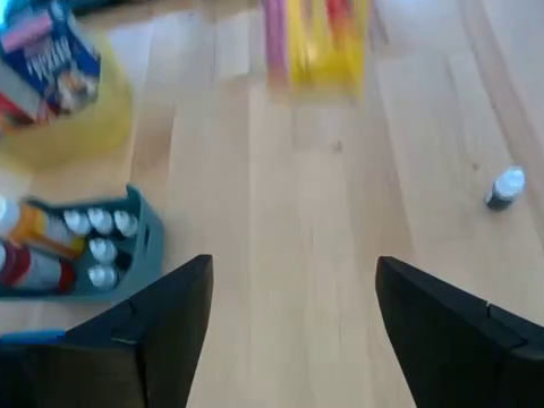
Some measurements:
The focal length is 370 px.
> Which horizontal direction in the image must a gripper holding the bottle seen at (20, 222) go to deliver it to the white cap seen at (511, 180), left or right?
Right.
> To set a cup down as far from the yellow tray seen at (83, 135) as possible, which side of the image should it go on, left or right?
Right.
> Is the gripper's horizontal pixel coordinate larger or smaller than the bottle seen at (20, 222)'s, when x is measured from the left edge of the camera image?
Larger.
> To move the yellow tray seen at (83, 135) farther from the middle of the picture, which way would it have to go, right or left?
Left.
